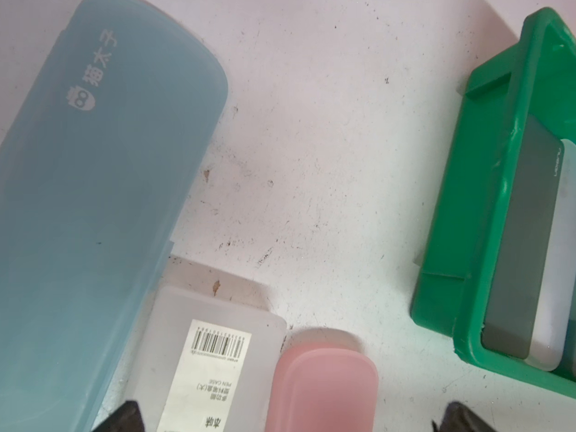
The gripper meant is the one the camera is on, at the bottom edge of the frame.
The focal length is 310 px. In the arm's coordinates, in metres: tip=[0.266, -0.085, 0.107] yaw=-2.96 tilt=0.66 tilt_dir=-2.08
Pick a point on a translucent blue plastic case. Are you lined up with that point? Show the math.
Translucent blue plastic case: pixel (39, 260)
Where the gripper would land if lowered vertically: (227, 352)
Gap right in the image: about -0.081 m
Gap up in the image: about 0.045 m
Image right, in the arm's axes = (cos(yaw), sin(yaw)) = (cos(-2.96), sin(-2.96)) = (-0.984, -0.181)
Image up, in the arm's axes = (-sin(yaw), cos(yaw)) = (0.181, -0.984)
Move = gap right * image right + gap up * image up = -0.081 * (-0.984, -0.181) + 0.045 * (0.181, -0.984) = (0.088, -0.030) m
Target = tip + move = (0.266, -0.085) + (0.088, -0.030) = (0.354, -0.115) m
Distance to move = sqrt(0.088^2 + (-0.030)^2) = 0.093 m
Lined up (within 0.02 m)? 0.093 >= 0.02, so no
